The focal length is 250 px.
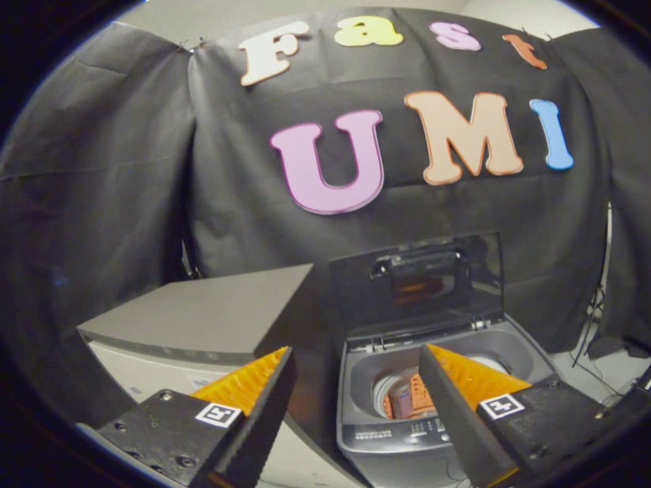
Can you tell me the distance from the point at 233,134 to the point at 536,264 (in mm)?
1071

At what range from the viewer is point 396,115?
578mm

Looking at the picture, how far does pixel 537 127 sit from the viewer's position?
1.636ft

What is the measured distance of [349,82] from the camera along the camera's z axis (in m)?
0.580

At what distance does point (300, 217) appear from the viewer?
70.0 centimetres

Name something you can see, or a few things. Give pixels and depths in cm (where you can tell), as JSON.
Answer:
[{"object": "grey-topped cabinet", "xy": [206, 316]}, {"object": "lid", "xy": [417, 282], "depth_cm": 45.0}, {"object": "washing machine", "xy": [383, 436], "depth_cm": 24.9}]

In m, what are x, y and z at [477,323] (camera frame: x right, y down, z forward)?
(0.318, 0.196, 0.438)

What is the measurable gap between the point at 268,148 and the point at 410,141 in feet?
1.303

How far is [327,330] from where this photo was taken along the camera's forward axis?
0.476 m

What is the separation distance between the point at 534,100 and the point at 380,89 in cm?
54.7

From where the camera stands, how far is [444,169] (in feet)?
1.920

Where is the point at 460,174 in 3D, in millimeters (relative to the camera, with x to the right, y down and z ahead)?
(356, -220, 581)

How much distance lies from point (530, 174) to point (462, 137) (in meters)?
0.259

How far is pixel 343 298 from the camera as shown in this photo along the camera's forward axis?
482 mm

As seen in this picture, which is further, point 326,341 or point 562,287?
point 562,287

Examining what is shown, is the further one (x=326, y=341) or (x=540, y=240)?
(x=540, y=240)

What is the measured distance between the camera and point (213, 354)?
7.19 inches

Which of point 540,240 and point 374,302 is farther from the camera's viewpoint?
point 540,240
